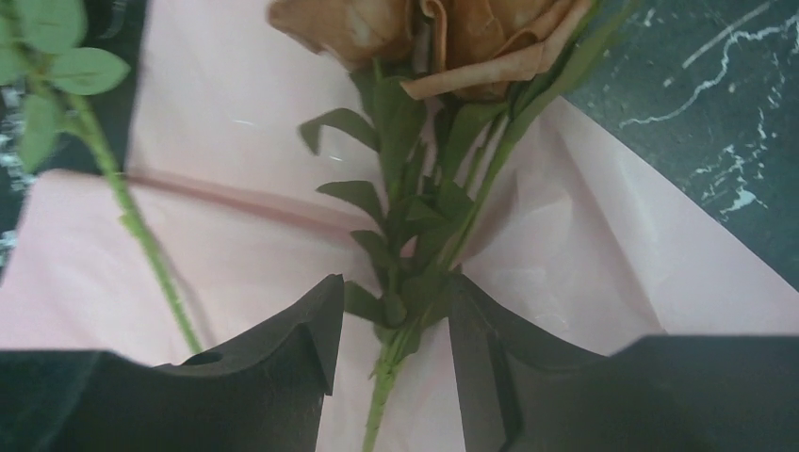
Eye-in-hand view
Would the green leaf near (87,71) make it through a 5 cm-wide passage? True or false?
True
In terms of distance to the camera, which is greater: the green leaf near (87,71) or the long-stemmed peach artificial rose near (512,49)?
The green leaf
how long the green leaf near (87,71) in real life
About 3 cm
